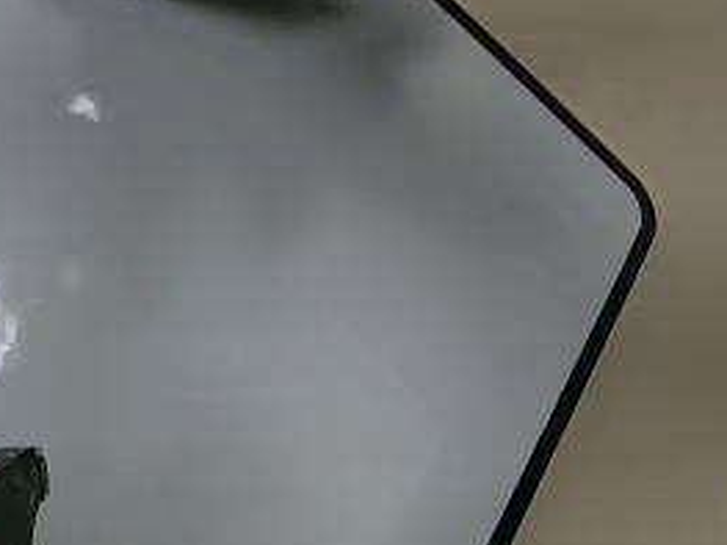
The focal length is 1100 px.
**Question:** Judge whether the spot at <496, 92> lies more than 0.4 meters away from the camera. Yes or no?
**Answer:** no

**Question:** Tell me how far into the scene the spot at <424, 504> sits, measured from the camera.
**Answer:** about 0.219 meters

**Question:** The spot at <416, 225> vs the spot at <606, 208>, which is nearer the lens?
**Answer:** the spot at <416, 225>

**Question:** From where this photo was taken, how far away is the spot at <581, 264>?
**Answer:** about 0.279 meters

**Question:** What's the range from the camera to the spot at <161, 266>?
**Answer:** about 0.213 meters

